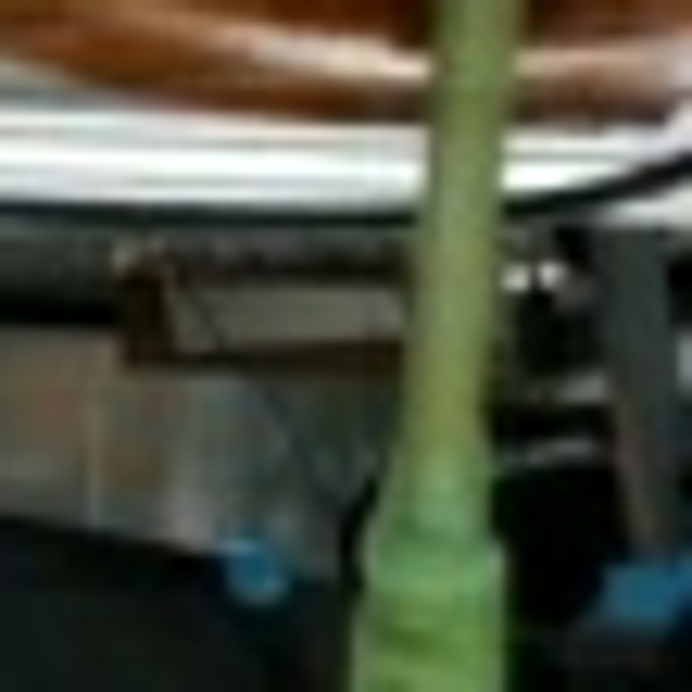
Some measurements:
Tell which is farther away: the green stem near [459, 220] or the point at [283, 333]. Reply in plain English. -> It would be the point at [283, 333].
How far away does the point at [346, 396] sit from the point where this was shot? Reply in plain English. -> 2.2m or so.
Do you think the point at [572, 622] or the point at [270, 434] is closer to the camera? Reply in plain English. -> The point at [572, 622] is closer.
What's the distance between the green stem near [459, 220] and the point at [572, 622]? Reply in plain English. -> Around 1.1m, point to point.
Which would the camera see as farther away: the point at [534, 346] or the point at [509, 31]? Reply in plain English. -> That would be the point at [534, 346].
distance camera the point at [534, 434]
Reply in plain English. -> The point at [534, 434] sits about 2.1m away.
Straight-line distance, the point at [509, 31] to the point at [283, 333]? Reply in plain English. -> The distance is about 1.6m.
